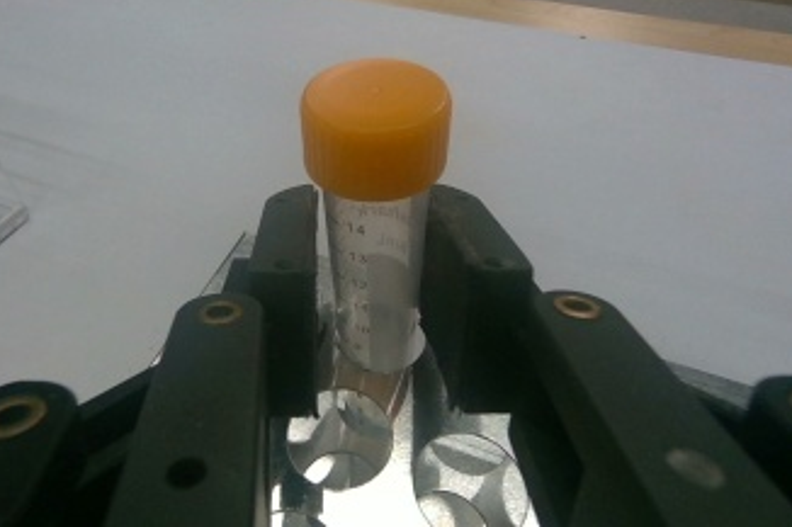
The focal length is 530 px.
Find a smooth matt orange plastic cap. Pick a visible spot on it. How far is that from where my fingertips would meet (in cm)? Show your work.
Where the fingertips would meet: pixel (371, 266), depth ~ 11.2 cm
Smooth matt orange plastic cap: pixel (375, 100), depth ~ 6.3 cm
Forward = object depth - fingertip depth = 6.3 - 11.2 = -4.9 cm
Right of the fingertips ~ -0.3 cm
Down from the fingertips ~ -2.3 cm
Total distance = sqrt(forward**2 + right**2 + down**2) = sqrt((-4.9)**2 + (-0.3)**2 + (-2.3)**2) = 5.4 cm
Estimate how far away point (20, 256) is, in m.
0.221
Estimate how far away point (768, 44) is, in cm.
39.0
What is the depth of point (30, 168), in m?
0.261
